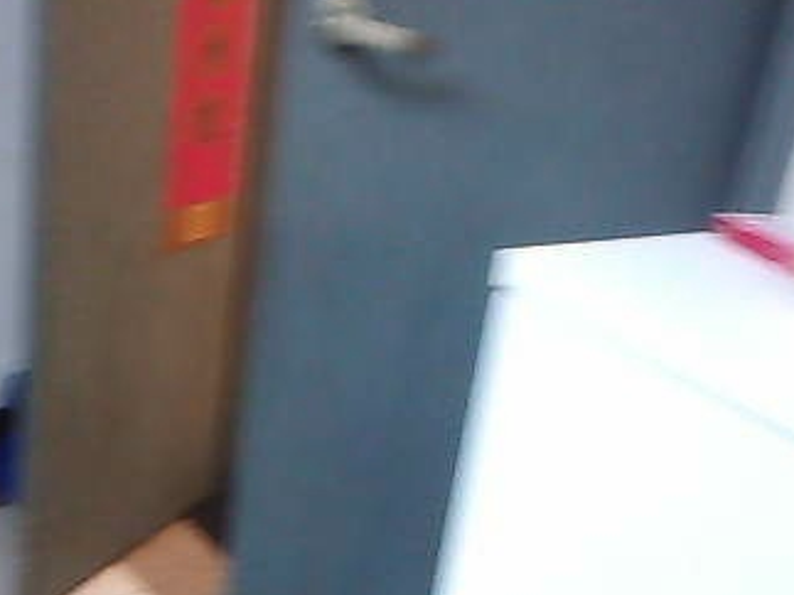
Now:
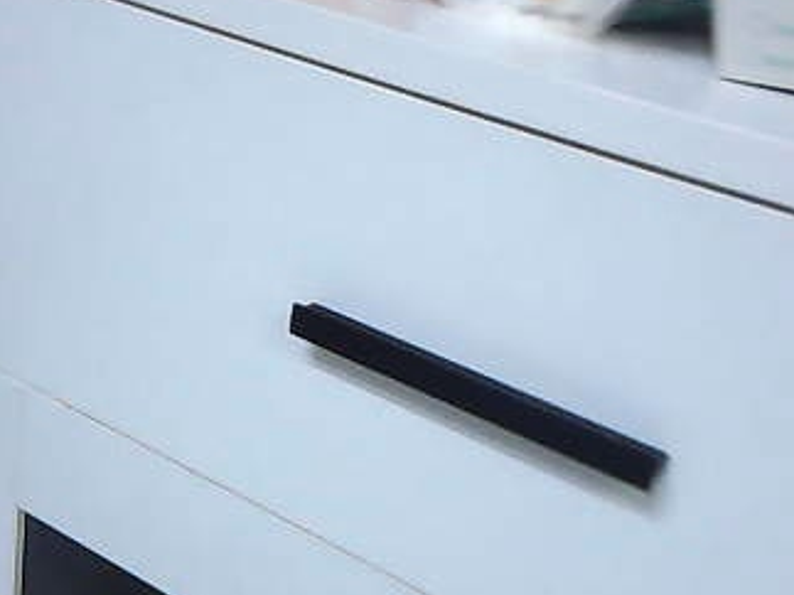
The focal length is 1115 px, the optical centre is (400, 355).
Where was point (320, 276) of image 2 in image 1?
out of view
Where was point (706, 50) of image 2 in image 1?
out of view
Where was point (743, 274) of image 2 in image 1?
out of view
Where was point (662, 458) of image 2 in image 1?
out of view
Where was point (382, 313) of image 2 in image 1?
out of view
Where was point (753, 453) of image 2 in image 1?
out of view
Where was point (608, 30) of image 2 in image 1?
out of view
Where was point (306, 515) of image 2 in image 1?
out of view
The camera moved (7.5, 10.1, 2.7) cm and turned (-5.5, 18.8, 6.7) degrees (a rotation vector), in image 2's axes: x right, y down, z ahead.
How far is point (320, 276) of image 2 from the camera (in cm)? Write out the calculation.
Same point in image 1: out of view, so can't triangulate
Estimated depth ~ 42.1 cm
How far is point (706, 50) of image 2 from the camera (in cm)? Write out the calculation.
Same point in image 1: out of view, so can't triangulate
Estimated depth ~ 46.5 cm
